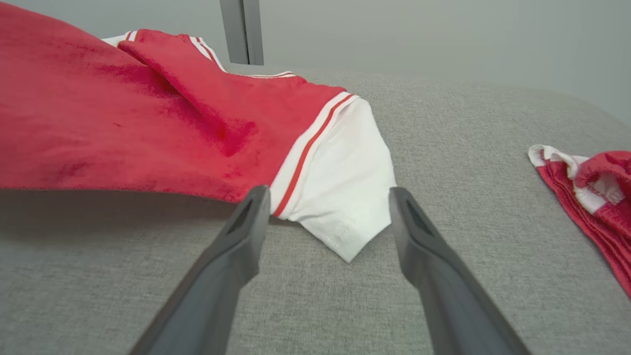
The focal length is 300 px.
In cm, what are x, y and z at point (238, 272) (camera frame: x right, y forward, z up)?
(-2.0, 8.0, -2.5)

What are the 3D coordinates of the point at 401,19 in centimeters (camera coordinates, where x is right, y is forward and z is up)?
(16.6, 56.5, 30.4)

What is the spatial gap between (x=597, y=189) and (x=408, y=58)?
1.623 feet

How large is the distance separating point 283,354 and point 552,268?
15.2cm

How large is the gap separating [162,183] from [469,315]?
0.147m

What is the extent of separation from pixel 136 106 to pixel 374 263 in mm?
192

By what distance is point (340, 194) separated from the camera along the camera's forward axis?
176 millimetres

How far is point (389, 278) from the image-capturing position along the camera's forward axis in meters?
0.155

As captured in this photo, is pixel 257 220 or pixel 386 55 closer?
pixel 257 220

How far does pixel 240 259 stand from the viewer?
0.267 feet

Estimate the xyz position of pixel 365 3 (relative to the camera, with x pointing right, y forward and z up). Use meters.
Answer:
(0.095, 0.550, 0.326)

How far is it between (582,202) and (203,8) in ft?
2.135

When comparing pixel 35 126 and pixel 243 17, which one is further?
pixel 243 17

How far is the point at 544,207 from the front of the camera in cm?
19.6

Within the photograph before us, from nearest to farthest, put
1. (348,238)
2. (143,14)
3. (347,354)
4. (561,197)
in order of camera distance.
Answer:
(347,354)
(348,238)
(561,197)
(143,14)

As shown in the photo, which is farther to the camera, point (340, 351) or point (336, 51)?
point (336, 51)

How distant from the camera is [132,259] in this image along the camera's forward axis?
156 millimetres

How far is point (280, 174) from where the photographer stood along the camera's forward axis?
18.9 cm

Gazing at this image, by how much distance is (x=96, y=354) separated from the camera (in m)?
0.126

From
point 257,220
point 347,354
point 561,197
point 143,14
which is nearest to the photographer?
point 257,220

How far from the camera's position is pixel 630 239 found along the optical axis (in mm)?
167

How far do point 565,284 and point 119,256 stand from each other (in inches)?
9.35

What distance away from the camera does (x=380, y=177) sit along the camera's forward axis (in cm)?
18.6
